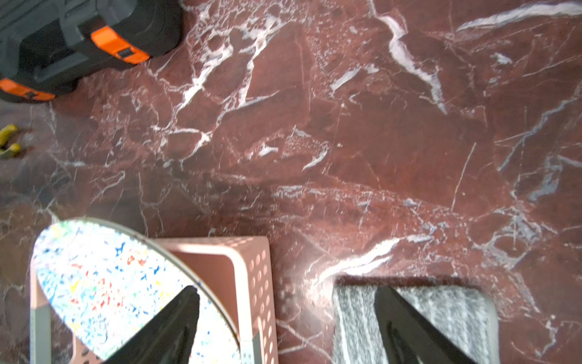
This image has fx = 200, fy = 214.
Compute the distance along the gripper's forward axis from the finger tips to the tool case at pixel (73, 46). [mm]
239 millimetres

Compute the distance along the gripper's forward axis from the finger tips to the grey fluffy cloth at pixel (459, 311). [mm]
46 millimetres

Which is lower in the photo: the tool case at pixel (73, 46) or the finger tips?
the finger tips

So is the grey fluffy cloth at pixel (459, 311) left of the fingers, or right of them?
right

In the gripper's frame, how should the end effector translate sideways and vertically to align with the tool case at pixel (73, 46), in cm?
27.4 centimetres left, 11.3 centimetres up

